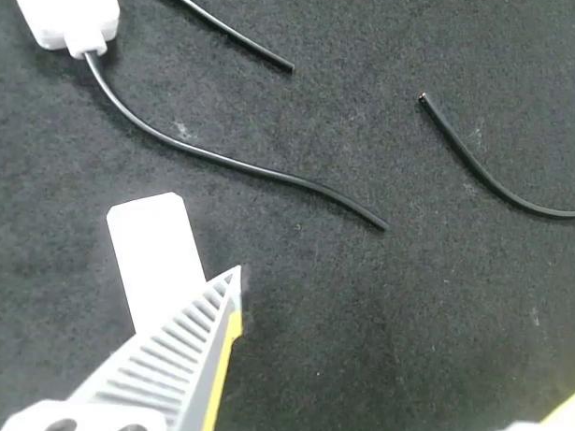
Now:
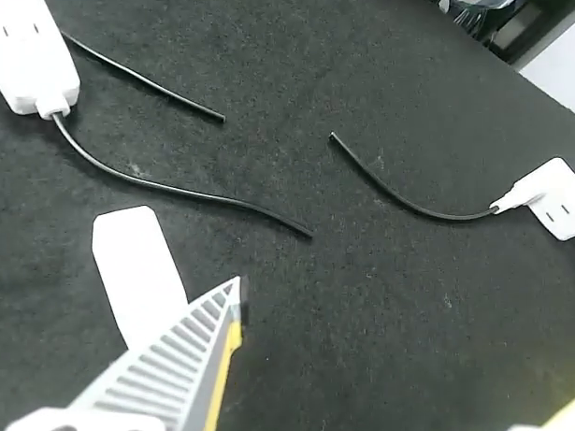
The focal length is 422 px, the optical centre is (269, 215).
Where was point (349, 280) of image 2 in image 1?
[422, 284]
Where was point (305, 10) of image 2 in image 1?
out of view
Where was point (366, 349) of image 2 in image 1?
[432, 368]
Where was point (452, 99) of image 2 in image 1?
[572, 57]
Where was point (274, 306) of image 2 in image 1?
[331, 310]
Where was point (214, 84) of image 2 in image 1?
[285, 20]
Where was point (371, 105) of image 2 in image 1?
[475, 58]
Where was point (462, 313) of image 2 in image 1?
[548, 331]
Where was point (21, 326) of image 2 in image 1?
[41, 318]
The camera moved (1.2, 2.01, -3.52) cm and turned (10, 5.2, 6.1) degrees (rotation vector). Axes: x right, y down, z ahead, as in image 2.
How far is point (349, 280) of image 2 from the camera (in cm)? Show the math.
Same point in image 1: (422, 284)
Lens distortion: small
Without the rotation = (422, 284) rotated by (-10, -5.2, -6.1) degrees = (396, 344)
Parallax in y = 344 − 280 = 64 px
Pixels from centre = 344 − 215 = 129 px
Depth = (focal length × move down − pixels from centre × move ahead) ÷ parallax = (422 × 2.01 − 129 × (-3.52)) ÷ 64 = (848.22 − (-454.08)) ÷ 64 = 1302.3 ÷ 64 = 20.3 cm
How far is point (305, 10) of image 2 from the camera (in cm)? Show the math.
Same point in image 1: out of view, so can't triangulate
Depth ≈ 28.8 cm
